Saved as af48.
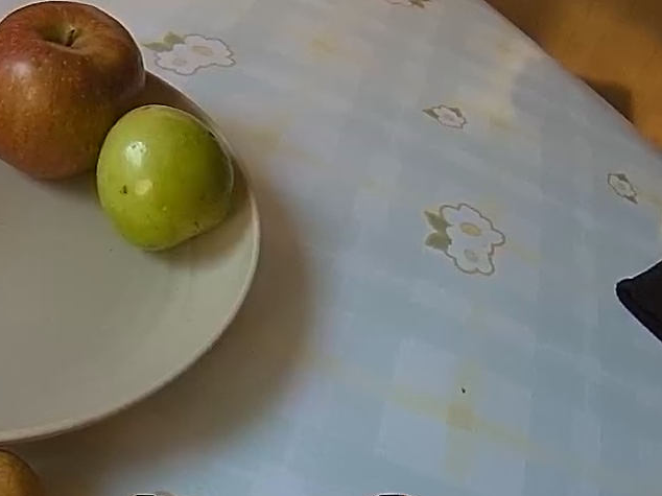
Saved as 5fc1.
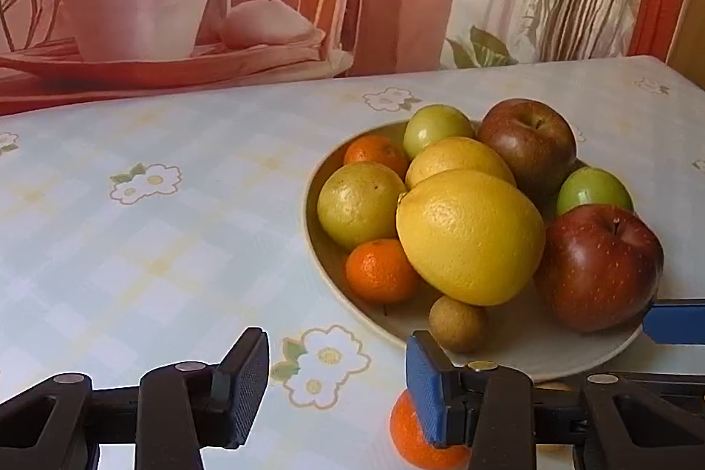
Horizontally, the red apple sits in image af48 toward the left.
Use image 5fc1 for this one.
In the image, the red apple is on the right.
